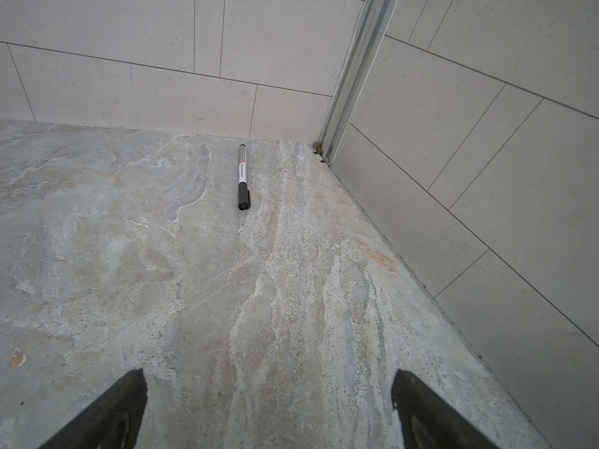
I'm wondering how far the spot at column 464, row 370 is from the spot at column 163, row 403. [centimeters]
Somewhere around 22.8 centimeters.
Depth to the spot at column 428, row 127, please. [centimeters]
33.8 centimeters from the camera.
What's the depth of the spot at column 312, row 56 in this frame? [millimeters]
412 millimeters or so.
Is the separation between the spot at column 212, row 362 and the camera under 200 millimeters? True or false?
True.
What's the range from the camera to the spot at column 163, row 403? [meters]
The camera is 0.137 meters from the spot at column 163, row 403.
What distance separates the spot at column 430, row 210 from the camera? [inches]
It's roughly 13.3 inches from the lens.
